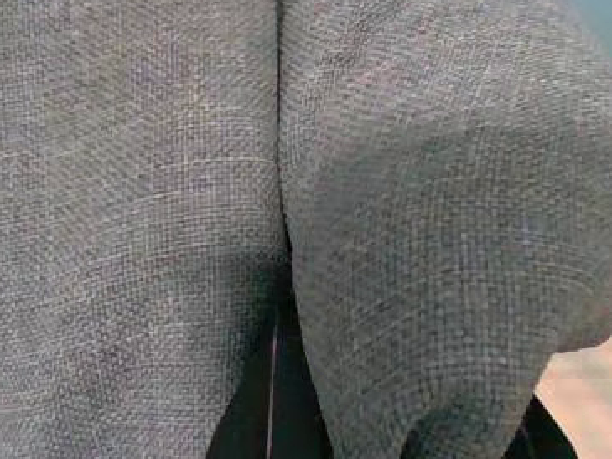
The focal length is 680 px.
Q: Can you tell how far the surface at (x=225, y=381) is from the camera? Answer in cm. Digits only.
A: 8.8
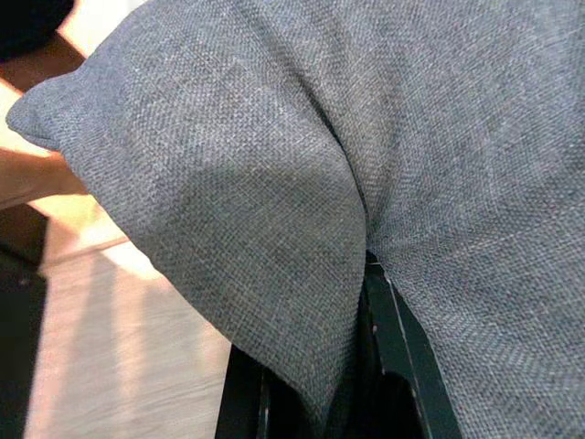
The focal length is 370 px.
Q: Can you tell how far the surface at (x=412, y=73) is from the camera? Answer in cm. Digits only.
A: 8.6
